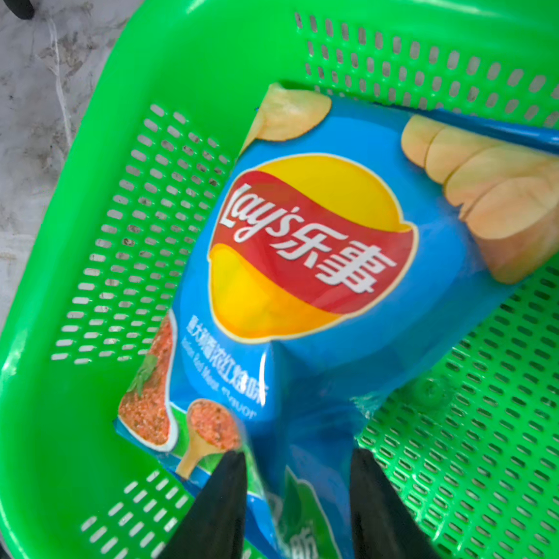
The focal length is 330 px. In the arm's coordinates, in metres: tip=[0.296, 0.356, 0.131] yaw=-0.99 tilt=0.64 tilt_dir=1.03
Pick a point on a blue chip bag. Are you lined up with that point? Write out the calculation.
Blue chip bag: at (383, 222)
Where the gripper would land if lowered vertically: (301, 464)
Offset right in the picture ≈ 0.024 m
Offset up in the picture ≈ 0.071 m
Picture right, in the arm's axes = (cos(yaw), sin(yaw)) = (cos(-0.99), sin(-0.99)) = (0.549, -0.836)
Picture up, in the arm's axes = (-sin(yaw), cos(yaw)) = (0.836, 0.549)
Move = offset right × picture right + offset up × picture up = 0.024 × (0.549, -0.836) + 0.071 × (0.836, 0.549) = (0.073, 0.019) m
New position = tip + move = (0.296, 0.356) + (0.073, 0.019) = (0.369, 0.375) m
Length of the move = √(0.073² + 0.019²) = 0.075 m
Lined up (within 0.02 m)? 0.075 ≥ 0.02, so no
